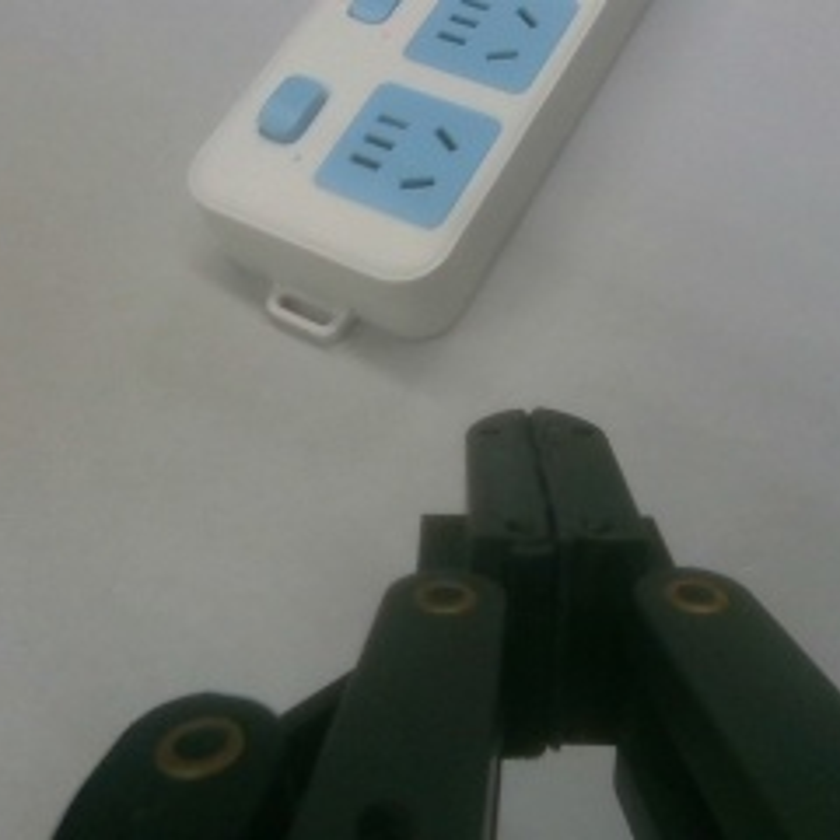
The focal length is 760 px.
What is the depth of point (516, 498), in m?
0.089
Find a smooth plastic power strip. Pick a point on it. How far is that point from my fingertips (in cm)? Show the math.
Where the fingertips would meet: at (520, 464), depth: about 11.2 cm
Smooth plastic power strip: at (372, 166), depth: about 17.6 cm
Ahead = object depth - fingertip depth = 17.6 - 11.2 = 6.4 cm
Right of the fingertips: about -2.9 cm
Down from the fingertips: about -6.5 cm
Straight-line distance = sqrt(ahead^2 + right^2 + down^2) = sqrt(6.4^2 + (-2.9)^2 + (-6.5)^2) = 9.6 cm
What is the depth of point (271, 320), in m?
0.196
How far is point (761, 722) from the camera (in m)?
0.055
